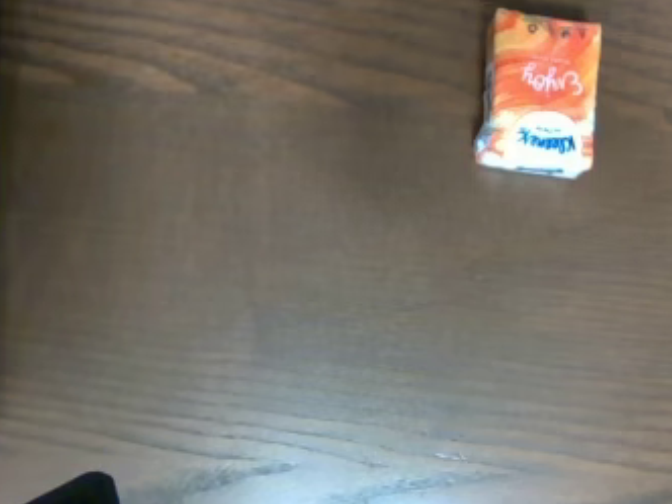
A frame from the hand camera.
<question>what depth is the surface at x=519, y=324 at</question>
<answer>32.7 centimetres, roughly.</answer>
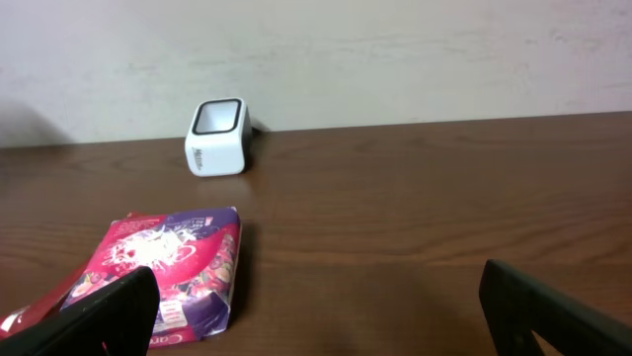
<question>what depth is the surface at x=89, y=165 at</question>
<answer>58.0 centimetres, roughly.</answer>
